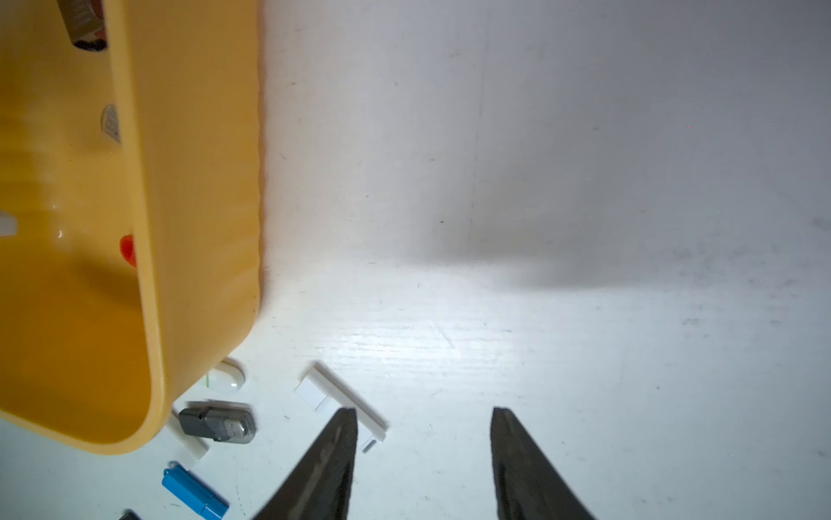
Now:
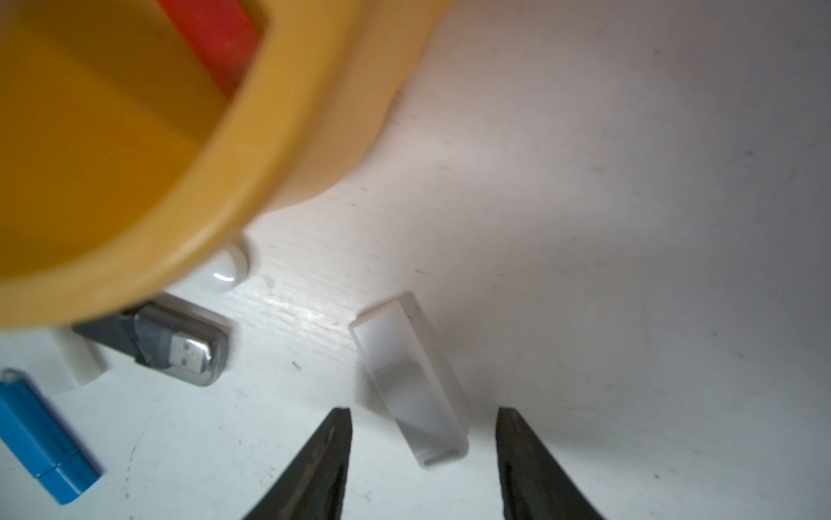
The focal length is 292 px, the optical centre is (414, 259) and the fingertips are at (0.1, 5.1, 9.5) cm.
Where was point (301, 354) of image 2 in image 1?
[286, 410]
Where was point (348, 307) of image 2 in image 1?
[295, 378]
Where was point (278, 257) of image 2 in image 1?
[254, 364]
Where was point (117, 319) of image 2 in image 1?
[198, 422]
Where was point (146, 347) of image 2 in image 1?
[216, 432]
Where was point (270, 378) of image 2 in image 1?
[279, 428]
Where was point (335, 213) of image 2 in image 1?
[268, 333]
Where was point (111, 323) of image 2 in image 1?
[196, 424]
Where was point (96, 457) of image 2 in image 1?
[223, 496]
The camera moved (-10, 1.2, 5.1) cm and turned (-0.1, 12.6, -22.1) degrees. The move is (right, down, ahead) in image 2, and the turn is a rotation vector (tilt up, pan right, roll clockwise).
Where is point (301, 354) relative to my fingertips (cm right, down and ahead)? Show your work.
In image 1: (286, 410)
Lens distortion: small
Corrected for the turn = (286, 410) rotated by (0.1, -12.6, 22.1) degrees = (143, 351)
Disparity in x = 143 - 301 = -158 px
Pixels from centre = 143 - 414 = -271 px
Depth = (focal length × move right - pixels from centre × move ahead) / disparity = (292 × (-10) - (-271) × 5.1) / (-158) = (-2920 - (-1382.1)) / (-158) = -1537.9 / (-158) = 9.7 cm
Right of the camera ≈ -3.8 cm
Down from the camera ≈ 3.0 cm
Offset = (right, down, depth) - fingertips = (-3.8, 3.0, 9.7) - (0.1, 5.1, 9.5) = (-3.9, -2.1, 0.2) cm
Would closing now pinch that exact spot? maybe
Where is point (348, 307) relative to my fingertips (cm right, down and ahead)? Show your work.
In image 1: (295, 378)
Lens distortion: small
Corrected for the turn = (295, 378) rotated by (0.1, -12.6, 22.1) degrees = (169, 320)
Disparity in x = 169 - 348 = -179 px
Pixels from centre = 169 - 414 = -245 px
Depth = (focal length × move right - pixels from centre × move ahead) / disparity = (292 × (-10) - (-245) × 5.1) / (-179) = (-2920 - (-1249.5)) / (-179) = -1670.5 / (-179) = 9.3 cm
Right of the camera = (x - centre x) × depth / focal length = (348 - 414) × 9.3 / 292 = -2.1 cm
Down from the camera = (y - centre y) × depth / focal length = (307 - 259) × 9.3 / 292 = 1.5 cm
Offset = (right, down, depth) - fingertips = (-2.1, 1.5, 9.3) - (0.1, 5.1, 9.5) = (-2.2, -3.6, -0.2) cm
Would closing now pinch that exact spot? no
